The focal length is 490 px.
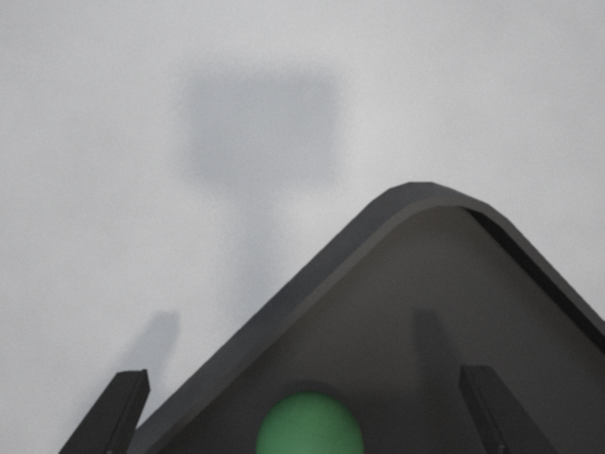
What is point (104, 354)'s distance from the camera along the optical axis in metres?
0.215

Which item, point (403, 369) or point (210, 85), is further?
point (403, 369)

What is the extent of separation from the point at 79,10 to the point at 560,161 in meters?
0.196

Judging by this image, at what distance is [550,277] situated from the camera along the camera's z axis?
165 mm

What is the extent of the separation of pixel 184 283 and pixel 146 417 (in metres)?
0.066

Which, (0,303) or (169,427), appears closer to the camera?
(169,427)

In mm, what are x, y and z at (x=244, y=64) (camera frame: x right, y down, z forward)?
(-23, -63, 190)

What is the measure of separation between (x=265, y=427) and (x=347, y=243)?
0.078 metres

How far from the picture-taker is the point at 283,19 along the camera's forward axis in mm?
187

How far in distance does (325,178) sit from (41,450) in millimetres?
179

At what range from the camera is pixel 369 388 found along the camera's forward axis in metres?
0.214

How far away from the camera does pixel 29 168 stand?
0.651 feet

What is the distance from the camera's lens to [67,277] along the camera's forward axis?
208 mm

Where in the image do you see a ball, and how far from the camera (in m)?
(309, 427), 0.180 m

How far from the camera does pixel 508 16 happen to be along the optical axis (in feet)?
0.612

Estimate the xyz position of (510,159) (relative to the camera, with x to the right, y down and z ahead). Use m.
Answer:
(0.084, -0.027, 0.197)

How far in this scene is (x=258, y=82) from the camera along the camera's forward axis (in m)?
0.192
